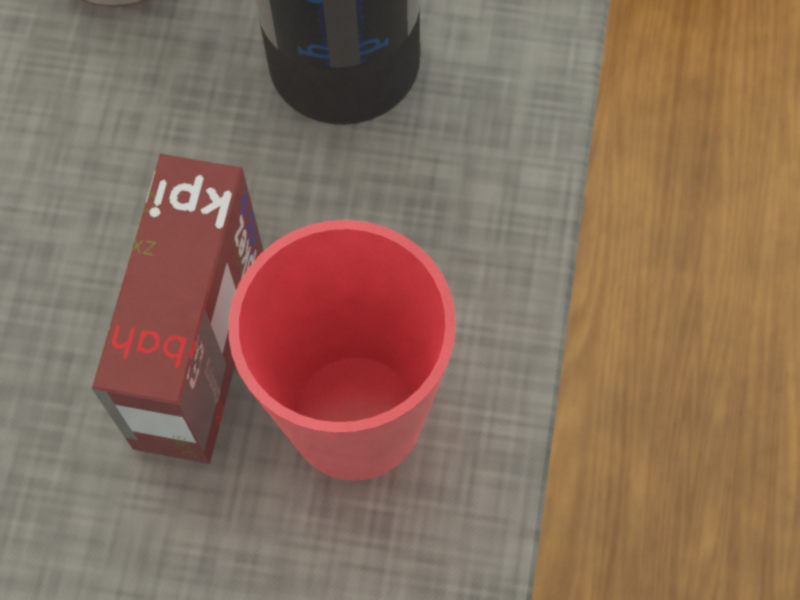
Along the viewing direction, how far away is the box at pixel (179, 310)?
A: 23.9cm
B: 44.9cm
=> B
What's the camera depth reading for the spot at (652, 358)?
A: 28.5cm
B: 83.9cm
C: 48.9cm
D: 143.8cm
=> D
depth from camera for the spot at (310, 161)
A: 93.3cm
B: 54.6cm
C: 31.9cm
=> B
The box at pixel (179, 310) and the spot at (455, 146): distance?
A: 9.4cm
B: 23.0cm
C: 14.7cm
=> C
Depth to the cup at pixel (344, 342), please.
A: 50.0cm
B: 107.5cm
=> A
